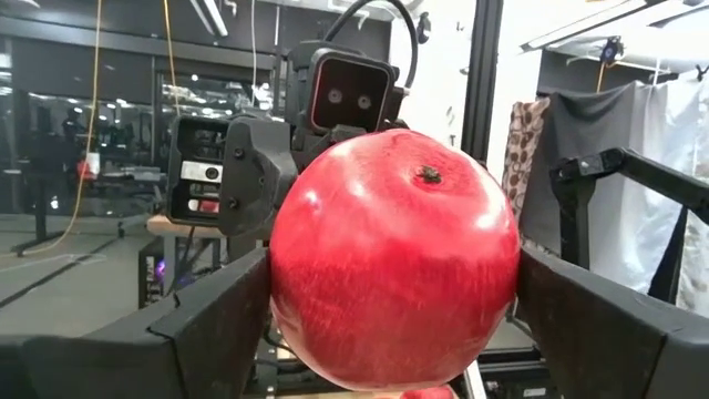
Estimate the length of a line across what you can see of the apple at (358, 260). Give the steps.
Real size ≈ 6.7 cm
Endpoints: (271, 260), (517, 260)
Size in the image = 517 − 271 = 246 px
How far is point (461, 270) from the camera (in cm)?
8.8
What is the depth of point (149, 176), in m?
3.775
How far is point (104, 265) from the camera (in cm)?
327.0
